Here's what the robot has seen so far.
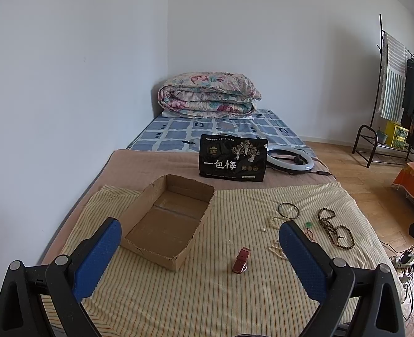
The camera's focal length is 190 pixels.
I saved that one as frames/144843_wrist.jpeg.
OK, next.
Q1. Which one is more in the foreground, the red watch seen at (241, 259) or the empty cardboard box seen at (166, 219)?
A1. the red watch

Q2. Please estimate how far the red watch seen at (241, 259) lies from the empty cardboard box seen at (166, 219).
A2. 23.4 cm

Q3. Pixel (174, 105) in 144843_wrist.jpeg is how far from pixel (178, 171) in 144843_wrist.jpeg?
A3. 76.2 cm

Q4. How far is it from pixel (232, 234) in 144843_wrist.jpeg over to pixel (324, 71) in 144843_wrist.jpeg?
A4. 197.9 cm

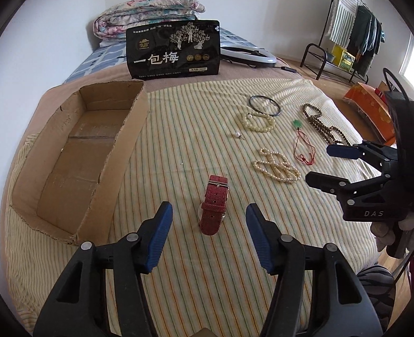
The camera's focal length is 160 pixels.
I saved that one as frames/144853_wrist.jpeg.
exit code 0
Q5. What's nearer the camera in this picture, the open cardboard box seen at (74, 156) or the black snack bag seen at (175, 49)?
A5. the open cardboard box

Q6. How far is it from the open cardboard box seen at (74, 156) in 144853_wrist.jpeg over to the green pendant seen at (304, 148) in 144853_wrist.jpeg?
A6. 40.4 cm

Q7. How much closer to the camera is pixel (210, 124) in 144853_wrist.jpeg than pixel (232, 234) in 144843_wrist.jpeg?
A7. 19.9 cm

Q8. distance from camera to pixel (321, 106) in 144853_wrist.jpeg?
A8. 34.5 cm

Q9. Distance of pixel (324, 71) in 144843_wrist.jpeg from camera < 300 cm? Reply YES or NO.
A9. YES

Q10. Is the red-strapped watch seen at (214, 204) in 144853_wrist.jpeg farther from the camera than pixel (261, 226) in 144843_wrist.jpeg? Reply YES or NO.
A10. NO

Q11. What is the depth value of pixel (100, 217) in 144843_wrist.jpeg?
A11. 47.3 cm

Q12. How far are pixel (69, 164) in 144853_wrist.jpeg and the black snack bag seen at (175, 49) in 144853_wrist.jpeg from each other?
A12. 34.4 cm

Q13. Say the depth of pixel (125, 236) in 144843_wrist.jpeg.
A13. 42.5 cm

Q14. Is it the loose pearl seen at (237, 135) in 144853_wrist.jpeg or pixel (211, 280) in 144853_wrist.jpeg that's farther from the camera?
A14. the loose pearl seen at (237, 135) in 144853_wrist.jpeg

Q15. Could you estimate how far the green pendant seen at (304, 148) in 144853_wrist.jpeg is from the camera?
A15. 25.7 cm

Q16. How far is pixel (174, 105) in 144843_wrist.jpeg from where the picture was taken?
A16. 130.5 cm

